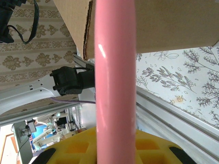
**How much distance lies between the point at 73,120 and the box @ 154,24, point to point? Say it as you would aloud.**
One hundred twenty-two centimetres

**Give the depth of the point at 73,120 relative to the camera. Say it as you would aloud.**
One hundred nineteen centimetres

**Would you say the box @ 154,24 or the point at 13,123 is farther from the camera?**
The point at 13,123

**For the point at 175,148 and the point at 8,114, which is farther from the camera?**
The point at 8,114

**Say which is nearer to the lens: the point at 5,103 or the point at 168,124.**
The point at 168,124

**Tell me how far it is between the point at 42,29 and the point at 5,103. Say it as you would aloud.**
Forty-one centimetres

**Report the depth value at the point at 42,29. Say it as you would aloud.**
Sixty-three centimetres

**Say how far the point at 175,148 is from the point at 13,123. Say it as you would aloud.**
Eighty-one centimetres

